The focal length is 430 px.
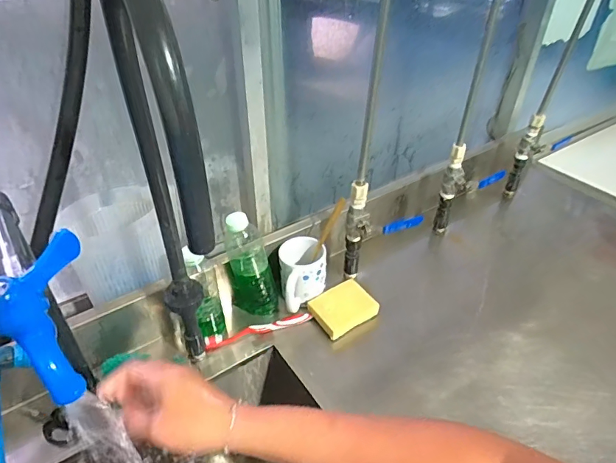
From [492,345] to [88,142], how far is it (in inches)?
27.73

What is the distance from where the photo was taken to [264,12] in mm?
659

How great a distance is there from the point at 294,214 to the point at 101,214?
0.366 meters

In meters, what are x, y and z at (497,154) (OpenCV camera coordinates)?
(0.459, -0.186, 1.048)

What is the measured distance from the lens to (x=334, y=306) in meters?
0.739

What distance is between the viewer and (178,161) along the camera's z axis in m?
0.269

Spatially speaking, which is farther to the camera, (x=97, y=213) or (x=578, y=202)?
(x=578, y=202)

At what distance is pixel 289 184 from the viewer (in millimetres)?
840

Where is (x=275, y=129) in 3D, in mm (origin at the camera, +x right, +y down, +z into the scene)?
(-57, -182, 772)

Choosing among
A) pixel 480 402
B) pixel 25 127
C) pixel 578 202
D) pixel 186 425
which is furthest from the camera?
pixel 578 202

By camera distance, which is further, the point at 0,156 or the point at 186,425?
the point at 0,156

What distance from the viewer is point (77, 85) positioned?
543 millimetres

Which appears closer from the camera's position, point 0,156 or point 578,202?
point 0,156

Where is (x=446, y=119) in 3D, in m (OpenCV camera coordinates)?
(0.327, -0.264, 1.020)

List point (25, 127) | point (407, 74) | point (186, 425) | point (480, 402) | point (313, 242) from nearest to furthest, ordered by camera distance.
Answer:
1. point (186, 425)
2. point (25, 127)
3. point (480, 402)
4. point (313, 242)
5. point (407, 74)

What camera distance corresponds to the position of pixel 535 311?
3.025 ft

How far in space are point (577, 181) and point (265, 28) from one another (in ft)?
2.795

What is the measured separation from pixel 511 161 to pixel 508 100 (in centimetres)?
17.4

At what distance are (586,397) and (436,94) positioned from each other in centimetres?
64.9

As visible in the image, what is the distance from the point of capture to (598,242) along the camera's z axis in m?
1.042

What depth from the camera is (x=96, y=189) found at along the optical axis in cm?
67.0

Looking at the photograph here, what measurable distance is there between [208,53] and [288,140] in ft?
0.656

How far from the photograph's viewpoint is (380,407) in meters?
0.637
